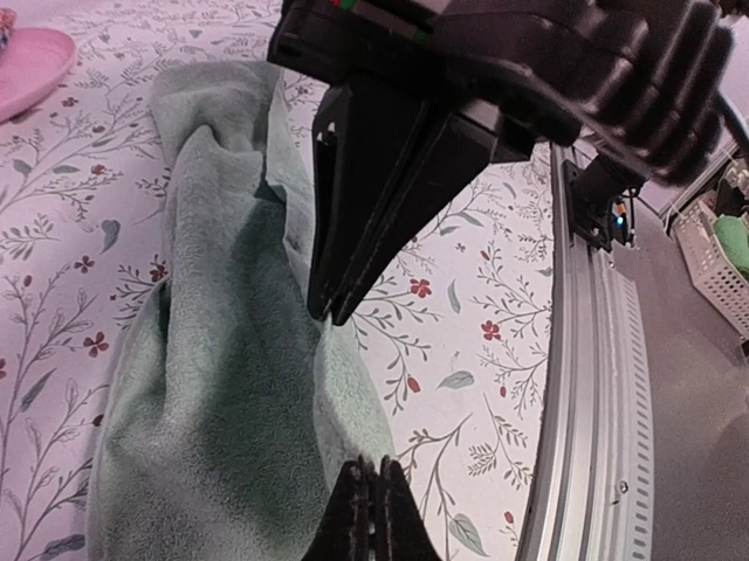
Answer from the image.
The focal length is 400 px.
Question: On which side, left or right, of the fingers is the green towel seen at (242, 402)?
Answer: left

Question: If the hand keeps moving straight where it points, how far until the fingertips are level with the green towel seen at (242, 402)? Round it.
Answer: 3 inches

